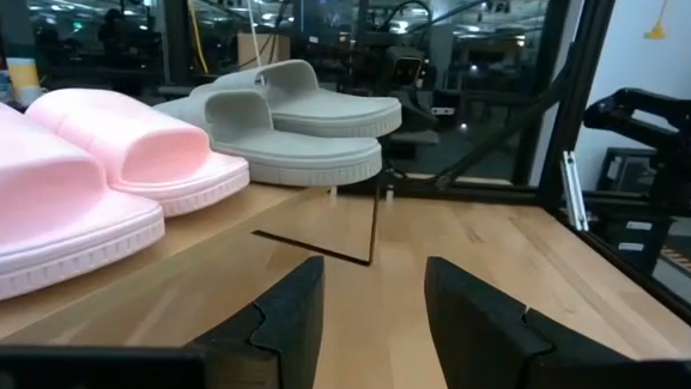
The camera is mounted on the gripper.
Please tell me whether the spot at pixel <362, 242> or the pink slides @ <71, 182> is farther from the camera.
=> The spot at pixel <362, 242> is the more distant one.
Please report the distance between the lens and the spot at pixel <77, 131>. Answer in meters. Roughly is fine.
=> It's about 0.21 meters away.
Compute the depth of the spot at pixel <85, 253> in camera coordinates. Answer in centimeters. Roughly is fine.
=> Looks like 15 centimeters.
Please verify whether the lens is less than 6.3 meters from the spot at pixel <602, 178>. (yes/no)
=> yes
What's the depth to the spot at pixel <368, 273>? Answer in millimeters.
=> Roughly 478 millimeters from the viewpoint.
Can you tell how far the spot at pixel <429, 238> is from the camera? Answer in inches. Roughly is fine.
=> Estimated at 23 inches.
